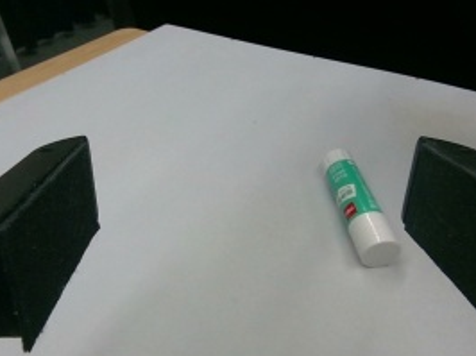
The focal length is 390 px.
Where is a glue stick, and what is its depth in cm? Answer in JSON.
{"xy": [373, 237], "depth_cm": 23.8}
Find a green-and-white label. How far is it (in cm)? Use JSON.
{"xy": [353, 197], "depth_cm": 26.4}
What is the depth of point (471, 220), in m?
0.08
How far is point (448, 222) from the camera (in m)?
0.09
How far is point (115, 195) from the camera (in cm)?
30.9
